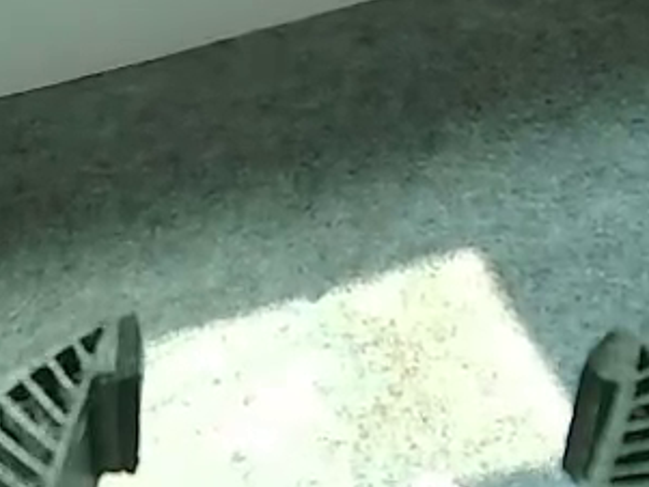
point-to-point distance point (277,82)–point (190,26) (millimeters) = 49
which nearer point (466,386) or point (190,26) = point (466,386)
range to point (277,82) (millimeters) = 453
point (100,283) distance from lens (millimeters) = 408
